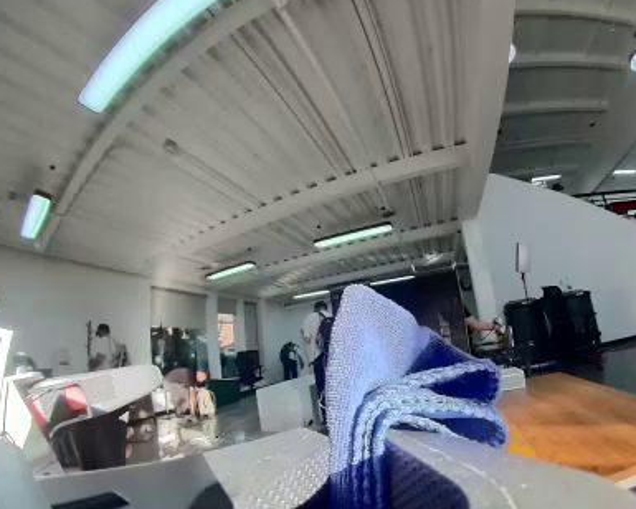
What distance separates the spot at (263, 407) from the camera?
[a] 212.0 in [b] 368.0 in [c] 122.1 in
c
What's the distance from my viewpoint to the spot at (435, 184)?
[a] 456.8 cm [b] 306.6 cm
b
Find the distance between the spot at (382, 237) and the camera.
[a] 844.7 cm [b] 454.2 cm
b
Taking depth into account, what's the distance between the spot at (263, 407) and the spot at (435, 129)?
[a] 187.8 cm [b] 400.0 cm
b
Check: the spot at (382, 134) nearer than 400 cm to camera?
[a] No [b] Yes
b
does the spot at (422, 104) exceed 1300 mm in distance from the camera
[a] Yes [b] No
a
